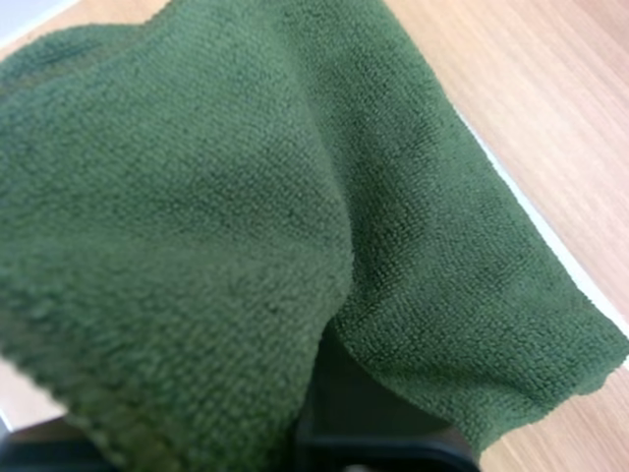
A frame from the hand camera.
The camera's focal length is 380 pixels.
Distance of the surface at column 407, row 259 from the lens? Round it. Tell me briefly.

Around 13 cm.

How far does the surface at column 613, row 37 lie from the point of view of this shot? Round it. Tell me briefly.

Around 17 cm.

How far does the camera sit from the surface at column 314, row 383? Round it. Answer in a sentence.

I'd say 7 cm.

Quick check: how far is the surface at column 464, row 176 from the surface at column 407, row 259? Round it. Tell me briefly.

Around 4 cm, point to point.

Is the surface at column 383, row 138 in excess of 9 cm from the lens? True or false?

true

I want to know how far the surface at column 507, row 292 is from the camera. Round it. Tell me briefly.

13 cm or so.

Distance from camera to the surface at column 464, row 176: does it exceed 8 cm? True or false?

true

